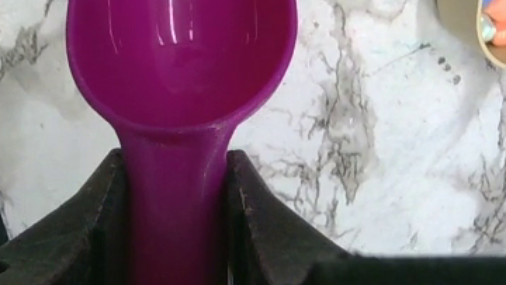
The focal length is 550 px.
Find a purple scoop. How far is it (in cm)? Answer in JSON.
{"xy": [183, 16], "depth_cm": 15.3}
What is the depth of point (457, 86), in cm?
33.1
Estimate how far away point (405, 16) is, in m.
0.30
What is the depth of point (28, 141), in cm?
28.8
